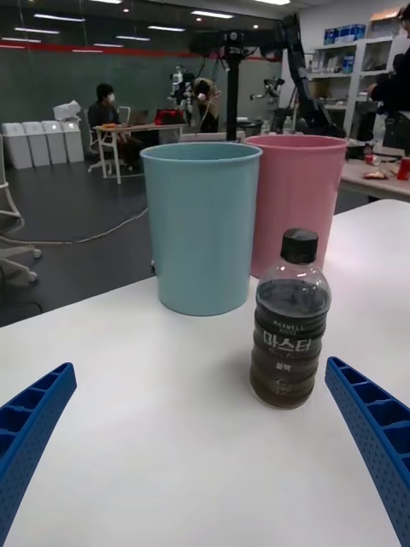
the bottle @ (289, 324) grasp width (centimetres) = 6.7
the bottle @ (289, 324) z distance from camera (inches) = 11.6
